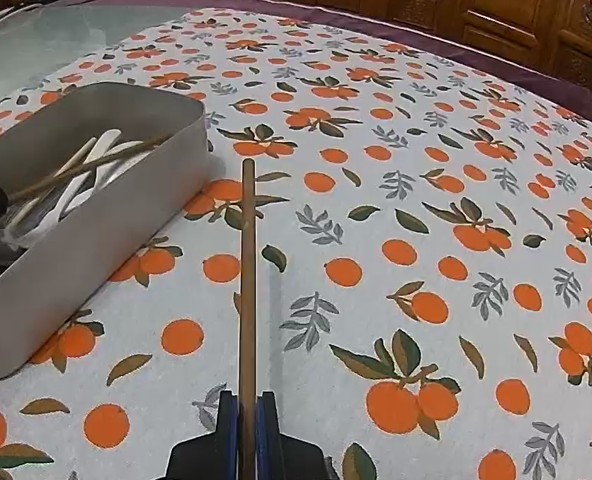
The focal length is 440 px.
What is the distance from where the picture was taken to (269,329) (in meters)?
0.209

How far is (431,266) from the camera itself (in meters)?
0.251

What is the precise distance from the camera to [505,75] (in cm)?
89.5

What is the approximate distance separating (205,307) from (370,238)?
0.109 m

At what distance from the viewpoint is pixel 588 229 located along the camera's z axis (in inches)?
11.99

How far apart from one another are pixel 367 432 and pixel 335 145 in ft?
0.757

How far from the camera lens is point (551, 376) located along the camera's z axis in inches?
7.92

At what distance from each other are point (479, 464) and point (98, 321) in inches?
7.80

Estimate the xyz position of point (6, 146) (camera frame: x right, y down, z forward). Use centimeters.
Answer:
(-19.3, -7.1, 24.5)

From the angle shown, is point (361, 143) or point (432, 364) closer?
point (432, 364)

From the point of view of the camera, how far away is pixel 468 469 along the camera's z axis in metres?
0.163

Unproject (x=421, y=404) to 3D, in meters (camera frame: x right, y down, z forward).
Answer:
(0.060, 0.074, 0.186)

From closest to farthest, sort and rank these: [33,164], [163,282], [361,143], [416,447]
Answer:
1. [416,447]
2. [163,282]
3. [33,164]
4. [361,143]

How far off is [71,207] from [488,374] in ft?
0.860

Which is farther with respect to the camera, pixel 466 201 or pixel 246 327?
pixel 466 201

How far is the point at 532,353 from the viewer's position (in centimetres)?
21.2

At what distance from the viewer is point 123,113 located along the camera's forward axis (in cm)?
30.3

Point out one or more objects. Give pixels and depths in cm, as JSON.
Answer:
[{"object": "tray", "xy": [122, 219], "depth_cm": 21.8}]
